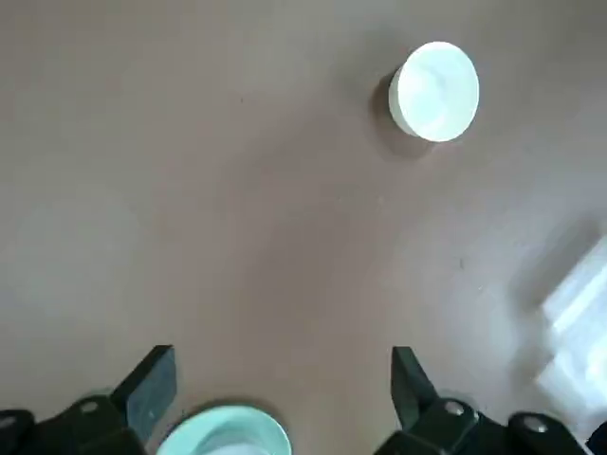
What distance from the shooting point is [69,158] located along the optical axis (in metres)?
0.395

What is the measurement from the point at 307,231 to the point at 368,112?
0.176 metres

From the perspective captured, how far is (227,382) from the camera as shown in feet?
1.599

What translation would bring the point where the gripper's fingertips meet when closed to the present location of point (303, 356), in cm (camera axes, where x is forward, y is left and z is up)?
(35.8, -0.7, -12.3)

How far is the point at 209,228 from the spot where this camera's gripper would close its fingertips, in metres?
0.317

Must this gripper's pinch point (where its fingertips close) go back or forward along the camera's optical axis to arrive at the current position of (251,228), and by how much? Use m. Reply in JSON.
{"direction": "forward", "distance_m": 0.308}

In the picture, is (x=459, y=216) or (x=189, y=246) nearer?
(x=189, y=246)

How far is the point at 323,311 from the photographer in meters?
0.512

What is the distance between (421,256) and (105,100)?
1.482 feet

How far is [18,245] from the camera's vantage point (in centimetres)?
39.4

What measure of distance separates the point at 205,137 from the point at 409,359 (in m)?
0.375

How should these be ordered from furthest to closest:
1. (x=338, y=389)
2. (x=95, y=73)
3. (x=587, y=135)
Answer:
(x=587, y=135), (x=338, y=389), (x=95, y=73)

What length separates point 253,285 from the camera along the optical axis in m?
0.477

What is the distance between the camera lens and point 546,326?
0.642m

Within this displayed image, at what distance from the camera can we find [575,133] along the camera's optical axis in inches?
23.23

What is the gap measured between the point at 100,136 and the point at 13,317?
22.1 centimetres

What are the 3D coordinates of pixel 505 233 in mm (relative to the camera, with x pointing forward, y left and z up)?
(582, -319, -1)

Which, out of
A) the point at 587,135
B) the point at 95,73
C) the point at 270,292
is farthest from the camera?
the point at 587,135

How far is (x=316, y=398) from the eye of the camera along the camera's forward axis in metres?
0.530

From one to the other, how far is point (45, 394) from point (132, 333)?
0.117m

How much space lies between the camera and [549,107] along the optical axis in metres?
0.567

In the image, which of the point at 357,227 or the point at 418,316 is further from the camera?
the point at 418,316

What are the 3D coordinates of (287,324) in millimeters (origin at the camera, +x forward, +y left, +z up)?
(499, 23, -125)

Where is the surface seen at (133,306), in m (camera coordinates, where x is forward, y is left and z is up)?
(0.438, 0.206, -0.088)

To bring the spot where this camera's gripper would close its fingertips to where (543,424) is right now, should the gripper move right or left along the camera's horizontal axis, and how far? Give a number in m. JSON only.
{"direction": "right", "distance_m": 0.066}

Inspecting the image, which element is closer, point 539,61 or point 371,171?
point 371,171

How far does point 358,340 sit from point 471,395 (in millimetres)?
249
